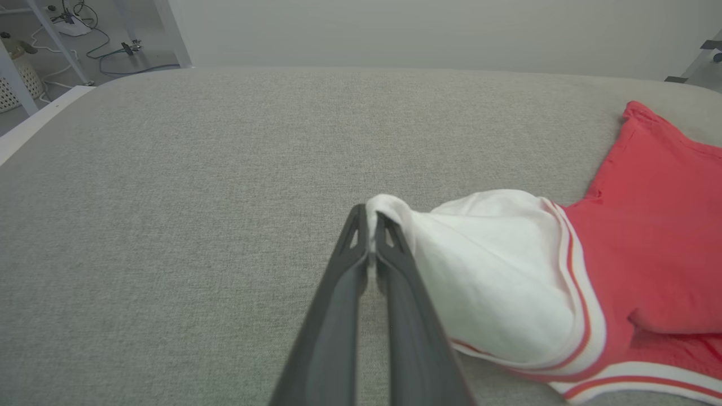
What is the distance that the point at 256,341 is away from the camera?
0.155 metres

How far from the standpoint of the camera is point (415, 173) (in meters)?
0.235

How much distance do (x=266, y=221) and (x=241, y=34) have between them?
1.735 ft

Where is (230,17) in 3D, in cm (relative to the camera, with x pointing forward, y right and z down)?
(53.2, -25.5, -34.9)

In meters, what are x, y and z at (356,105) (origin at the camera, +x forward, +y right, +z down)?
(0.302, -0.004, -0.097)

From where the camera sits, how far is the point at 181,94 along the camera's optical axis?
0.316 m

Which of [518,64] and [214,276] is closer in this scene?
[214,276]

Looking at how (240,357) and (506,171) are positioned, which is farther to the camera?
(506,171)

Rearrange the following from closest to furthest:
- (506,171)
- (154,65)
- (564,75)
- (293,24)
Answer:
(506,171), (564,75), (293,24), (154,65)

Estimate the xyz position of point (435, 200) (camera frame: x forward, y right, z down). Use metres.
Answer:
(0.218, 0.060, 0.006)

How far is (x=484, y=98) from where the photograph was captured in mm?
326

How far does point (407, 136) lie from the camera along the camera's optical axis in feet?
0.875

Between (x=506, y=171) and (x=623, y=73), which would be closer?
(x=506, y=171)

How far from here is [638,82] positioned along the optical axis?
0.424 metres

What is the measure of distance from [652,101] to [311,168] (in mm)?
487

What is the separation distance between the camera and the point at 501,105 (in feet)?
1.036

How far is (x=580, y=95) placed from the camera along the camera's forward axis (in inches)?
14.06

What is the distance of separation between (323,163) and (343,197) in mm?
42

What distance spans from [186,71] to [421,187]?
35.8cm

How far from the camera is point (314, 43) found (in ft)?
1.876

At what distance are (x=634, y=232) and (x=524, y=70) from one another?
1.786 feet

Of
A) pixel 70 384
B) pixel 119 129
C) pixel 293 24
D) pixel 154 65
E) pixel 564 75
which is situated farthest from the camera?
pixel 154 65

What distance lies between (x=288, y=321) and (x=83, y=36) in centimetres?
197.1
